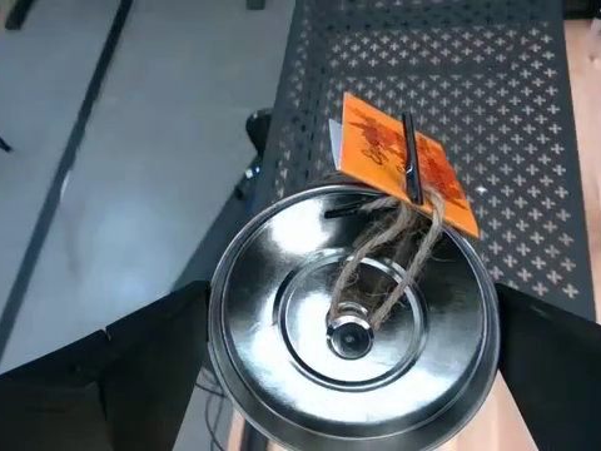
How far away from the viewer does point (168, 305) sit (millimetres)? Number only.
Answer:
88
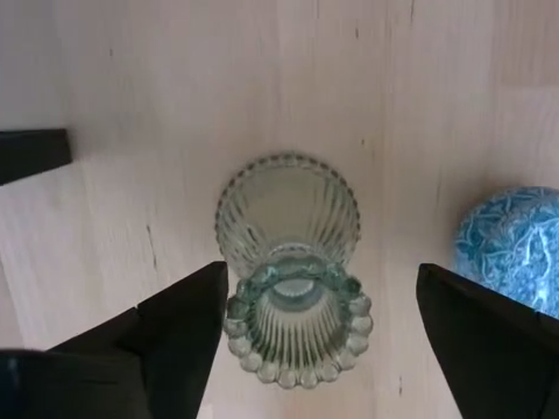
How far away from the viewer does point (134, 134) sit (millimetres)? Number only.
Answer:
171
